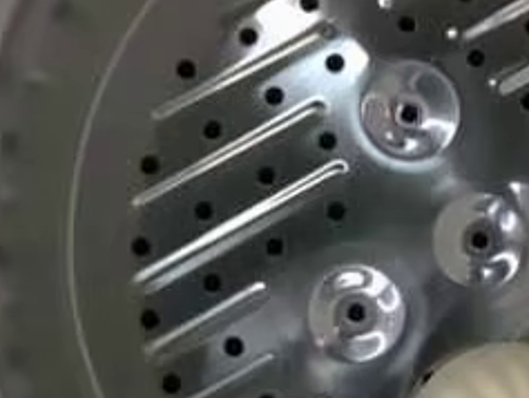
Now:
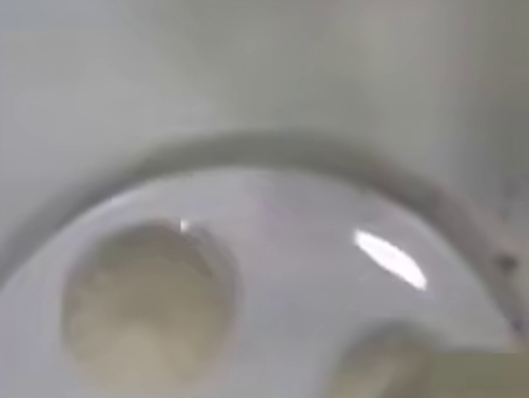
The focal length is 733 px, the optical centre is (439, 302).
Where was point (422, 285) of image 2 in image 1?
out of view
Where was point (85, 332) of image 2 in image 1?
out of view
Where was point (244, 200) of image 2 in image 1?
out of view
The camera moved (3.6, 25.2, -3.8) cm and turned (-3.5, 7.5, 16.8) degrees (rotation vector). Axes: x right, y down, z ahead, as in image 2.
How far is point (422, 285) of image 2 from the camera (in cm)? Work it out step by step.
Same point in image 1: out of view, so can't triangulate
Depth ~ 45.8 cm
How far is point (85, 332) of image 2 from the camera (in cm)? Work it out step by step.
Same point in image 1: out of view, so can't triangulate
Depth ~ 40.2 cm
